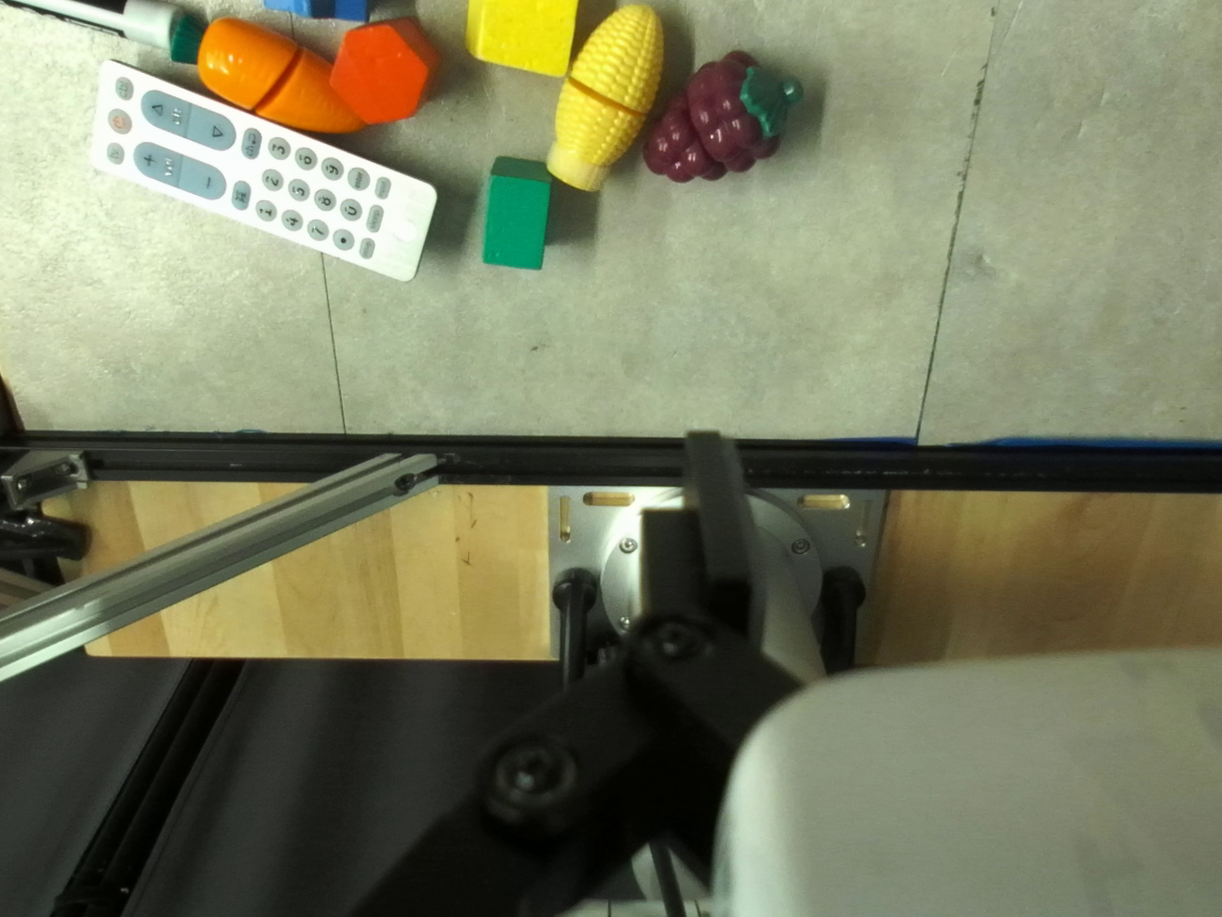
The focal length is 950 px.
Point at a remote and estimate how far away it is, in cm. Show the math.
Pixel: (208, 154)
Edges: (97, 111), (425, 237)
Size in the image = √((425 - 97)² + (237 - 111)²) = 351 px
Real size ≈ 14.9 cm
Depth = focal length · real size / size in the image = 950 · 14.9 / 351 = 40.3 cm
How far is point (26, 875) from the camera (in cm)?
91.3
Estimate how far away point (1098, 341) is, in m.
0.483
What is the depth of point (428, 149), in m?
0.439
